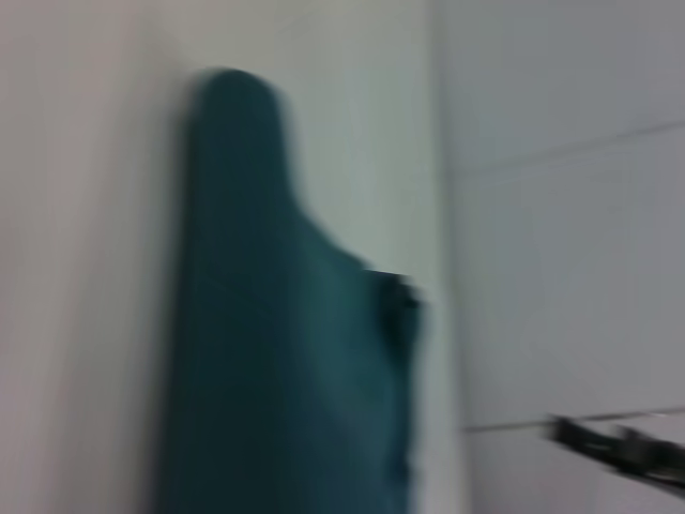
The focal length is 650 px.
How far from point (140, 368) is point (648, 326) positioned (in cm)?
75.7

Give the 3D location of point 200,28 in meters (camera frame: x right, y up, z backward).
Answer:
(-0.063, 0.108, -0.305)

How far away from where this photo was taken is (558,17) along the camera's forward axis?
100.5 cm

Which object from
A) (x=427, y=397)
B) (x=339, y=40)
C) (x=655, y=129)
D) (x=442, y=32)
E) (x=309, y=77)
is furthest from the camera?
(x=442, y=32)

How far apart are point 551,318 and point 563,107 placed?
1.037 feet

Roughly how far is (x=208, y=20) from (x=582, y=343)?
27.20 inches

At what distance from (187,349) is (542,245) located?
743 millimetres

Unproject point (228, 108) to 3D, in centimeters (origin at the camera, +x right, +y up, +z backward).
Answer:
(-5.1, 7.3, -31.1)

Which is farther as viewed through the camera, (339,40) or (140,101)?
(339,40)

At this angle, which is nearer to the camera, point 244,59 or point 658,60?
point 244,59

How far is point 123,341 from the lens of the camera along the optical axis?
216 mm

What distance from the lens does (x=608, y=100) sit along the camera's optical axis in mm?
935

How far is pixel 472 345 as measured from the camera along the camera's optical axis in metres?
0.896

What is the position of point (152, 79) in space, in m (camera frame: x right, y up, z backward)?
(-0.072, 0.072, -0.258)

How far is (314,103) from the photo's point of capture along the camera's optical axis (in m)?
0.446

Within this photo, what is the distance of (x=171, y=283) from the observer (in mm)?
248

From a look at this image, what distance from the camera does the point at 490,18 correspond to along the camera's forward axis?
105.0 centimetres

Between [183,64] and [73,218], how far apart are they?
109 millimetres

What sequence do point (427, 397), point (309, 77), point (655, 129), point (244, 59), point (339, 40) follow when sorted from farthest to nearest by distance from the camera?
point (655, 129), point (427, 397), point (339, 40), point (309, 77), point (244, 59)

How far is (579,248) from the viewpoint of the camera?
886 millimetres

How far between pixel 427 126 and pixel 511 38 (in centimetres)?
26.8

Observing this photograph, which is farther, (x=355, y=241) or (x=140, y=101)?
(x=355, y=241)

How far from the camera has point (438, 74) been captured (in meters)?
1.049
